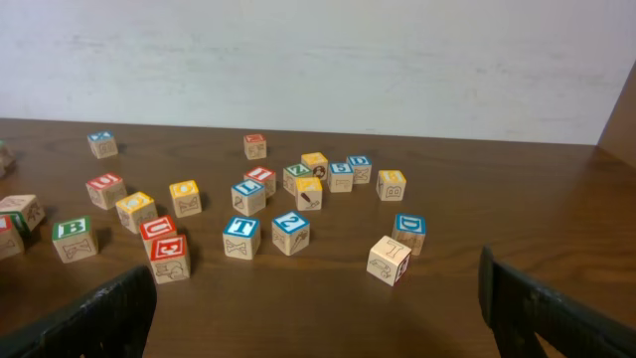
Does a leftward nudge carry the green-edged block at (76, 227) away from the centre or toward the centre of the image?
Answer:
away from the centre
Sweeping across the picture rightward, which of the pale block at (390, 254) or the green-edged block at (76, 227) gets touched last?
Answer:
the pale block
